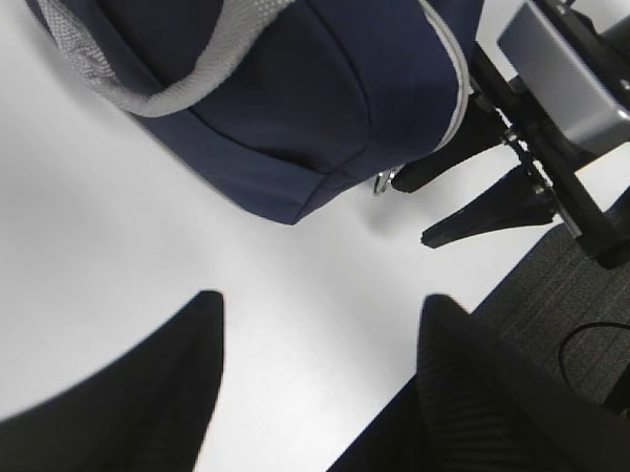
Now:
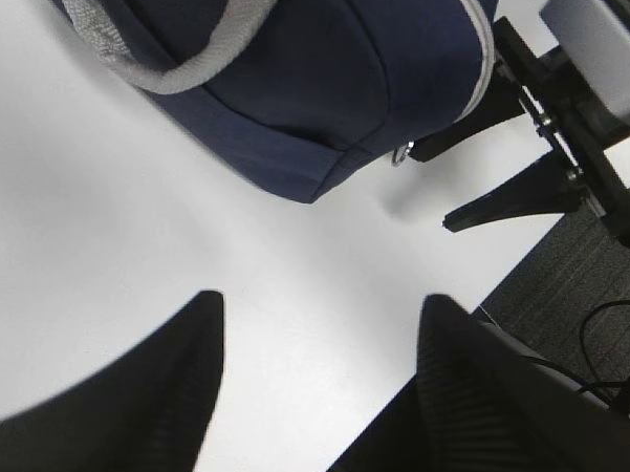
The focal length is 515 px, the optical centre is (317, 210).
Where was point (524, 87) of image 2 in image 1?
[498, 109]
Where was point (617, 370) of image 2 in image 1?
[596, 391]
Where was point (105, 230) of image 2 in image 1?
[86, 248]
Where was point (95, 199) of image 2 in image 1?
[77, 217]
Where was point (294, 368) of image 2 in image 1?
[274, 387]
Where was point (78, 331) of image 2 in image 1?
[56, 350]
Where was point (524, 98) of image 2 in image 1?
[500, 121]
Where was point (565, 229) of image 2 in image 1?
[545, 249]
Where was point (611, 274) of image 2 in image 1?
[590, 294]
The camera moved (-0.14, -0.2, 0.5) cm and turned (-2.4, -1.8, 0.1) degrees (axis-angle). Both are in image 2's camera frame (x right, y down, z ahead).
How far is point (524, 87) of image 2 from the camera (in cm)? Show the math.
Match in image 1: (498, 109)
Lens distortion: small
Corrected for the turn = (498, 109) rotated by (2.4, 1.8, -0.1) degrees = (518, 85)
Disparity in x = 518 − 524 = -6 px, too small to triangulate
Depth ≈ 23.6 cm
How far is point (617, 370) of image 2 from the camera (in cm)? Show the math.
Match in image 1: (596, 391)
Lens distortion: small
Corrected for the turn = (596, 391) rotated by (2.4, 1.8, -0.1) degrees = (614, 370)
Disparity in x = 614 − 617 = -3 px, too small to triangulate
Depth ≈ 108.5 cm
